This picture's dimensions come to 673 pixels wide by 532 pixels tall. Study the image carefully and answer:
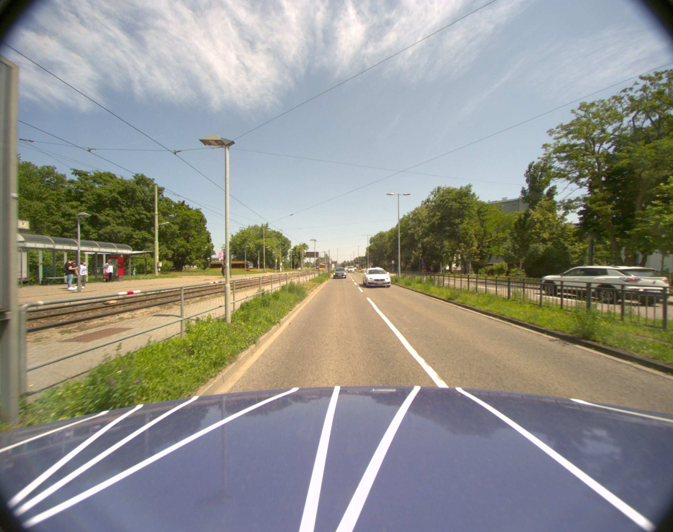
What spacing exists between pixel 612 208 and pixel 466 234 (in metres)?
19.8

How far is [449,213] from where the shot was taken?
132 feet

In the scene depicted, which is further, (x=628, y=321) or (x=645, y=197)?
(x=645, y=197)

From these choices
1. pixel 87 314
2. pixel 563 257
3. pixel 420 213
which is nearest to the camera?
pixel 87 314

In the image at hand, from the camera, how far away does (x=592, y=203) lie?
1863 cm

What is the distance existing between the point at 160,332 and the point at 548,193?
8834 cm

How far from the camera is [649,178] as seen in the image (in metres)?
15.8

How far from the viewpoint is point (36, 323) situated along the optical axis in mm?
2052

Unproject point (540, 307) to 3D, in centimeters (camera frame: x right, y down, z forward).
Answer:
(711, 135, 829)

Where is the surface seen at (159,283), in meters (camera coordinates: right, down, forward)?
(-14.76, 1.22, 19.60)

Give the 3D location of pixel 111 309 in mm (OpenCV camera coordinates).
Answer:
(-2627, 471, 2739)

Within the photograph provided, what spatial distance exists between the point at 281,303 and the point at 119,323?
15.2ft

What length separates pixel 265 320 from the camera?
5.91 m

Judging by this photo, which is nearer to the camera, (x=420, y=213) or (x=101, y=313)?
(x=101, y=313)

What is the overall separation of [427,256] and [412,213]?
66.1 ft

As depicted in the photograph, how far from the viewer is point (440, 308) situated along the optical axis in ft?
30.4

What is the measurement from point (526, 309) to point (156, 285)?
73.2ft

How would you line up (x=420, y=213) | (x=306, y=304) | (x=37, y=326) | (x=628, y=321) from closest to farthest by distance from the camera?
(x=37, y=326) → (x=628, y=321) → (x=306, y=304) → (x=420, y=213)

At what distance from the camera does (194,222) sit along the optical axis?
49.2 metres

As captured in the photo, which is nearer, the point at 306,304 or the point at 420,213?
the point at 306,304

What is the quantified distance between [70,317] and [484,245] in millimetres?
45457

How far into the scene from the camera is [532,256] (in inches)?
999

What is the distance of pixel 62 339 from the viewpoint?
540 centimetres
